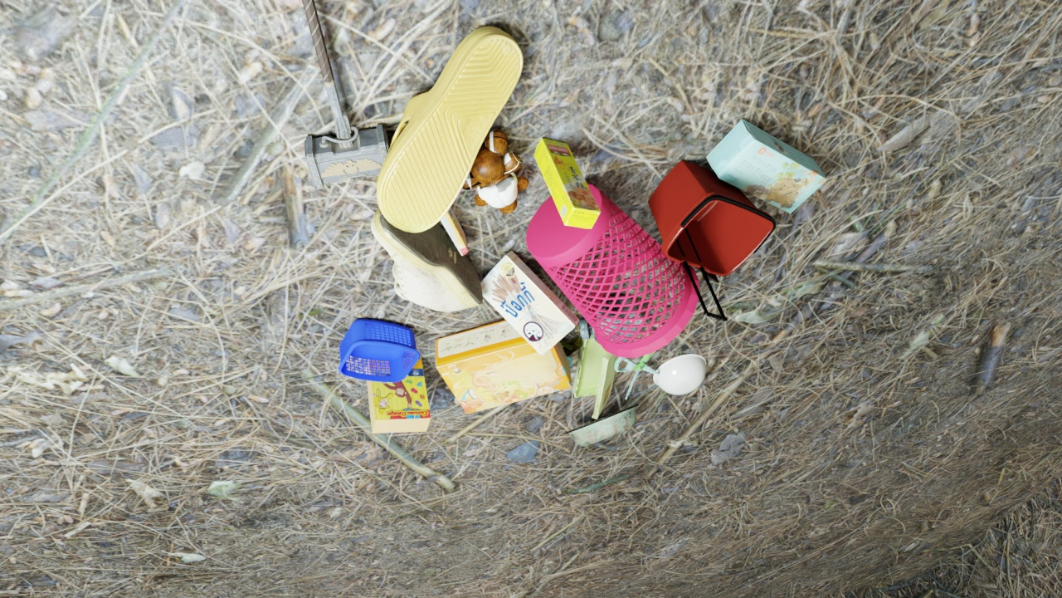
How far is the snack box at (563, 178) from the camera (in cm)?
96.7
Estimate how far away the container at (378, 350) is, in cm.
121.1
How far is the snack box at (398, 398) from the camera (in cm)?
125.6
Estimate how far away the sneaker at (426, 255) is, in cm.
107.5
